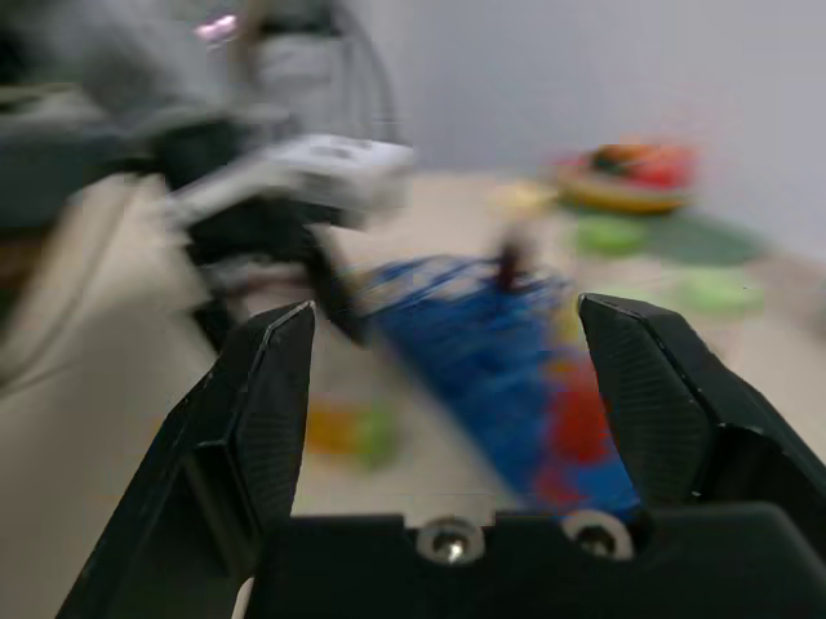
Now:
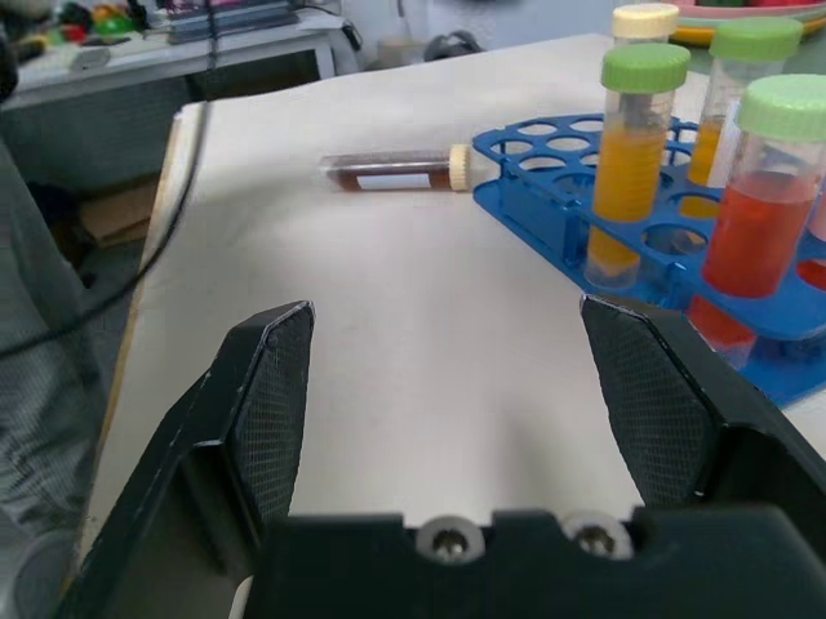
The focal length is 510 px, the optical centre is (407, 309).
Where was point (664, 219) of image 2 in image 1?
[522, 378]
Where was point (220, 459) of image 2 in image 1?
on the gripper
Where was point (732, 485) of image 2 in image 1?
on the gripper
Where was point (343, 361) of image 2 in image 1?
hidden
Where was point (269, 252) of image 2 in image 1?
[154, 353]
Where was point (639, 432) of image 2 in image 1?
on the gripper
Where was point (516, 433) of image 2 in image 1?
hidden
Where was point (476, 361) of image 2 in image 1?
[339, 499]
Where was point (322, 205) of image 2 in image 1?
hidden
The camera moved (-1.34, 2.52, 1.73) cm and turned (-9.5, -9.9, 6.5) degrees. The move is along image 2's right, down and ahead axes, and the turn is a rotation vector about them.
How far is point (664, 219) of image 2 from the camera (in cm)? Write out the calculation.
Same point in image 1: (522, 378)
Lens distortion: small
Without the rotation = (522, 378) rotated by (9.5, 9.9, -6.5) degrees = (621, 275)
Disparity in y = 275 - 219 = 56 px
Pixels from centre = 275 - 309 = -34 px
Depth = (focal length × move down - pixels from centre × move ahead) / disparity = (510 × 2.52 - (-34) × 1.73) / 56 = (1285.2 - (-58.82)) / 56 = 1344.02 / 56 = 24.0 cm
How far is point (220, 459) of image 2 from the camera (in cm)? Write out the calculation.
Same point in image 1: it moves with the camera, so can't triangulate
Estimated depth ≈ 6.1 cm
